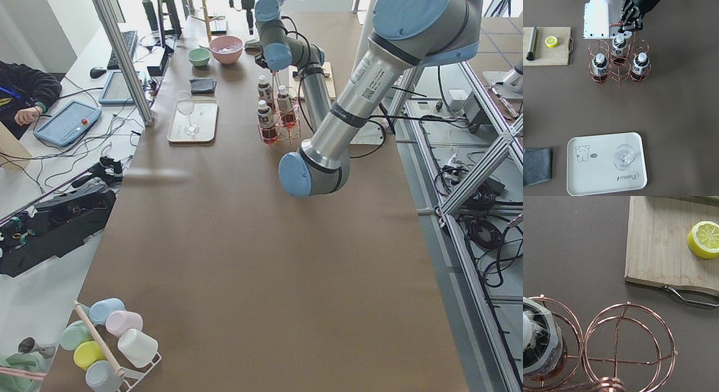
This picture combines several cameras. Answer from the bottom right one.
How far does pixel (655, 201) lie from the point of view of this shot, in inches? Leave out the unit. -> 24.7
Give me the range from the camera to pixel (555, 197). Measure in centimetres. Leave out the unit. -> 59.7
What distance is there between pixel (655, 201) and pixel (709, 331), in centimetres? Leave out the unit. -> 23.1
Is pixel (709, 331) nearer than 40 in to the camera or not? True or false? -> True.
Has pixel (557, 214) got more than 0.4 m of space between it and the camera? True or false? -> True.
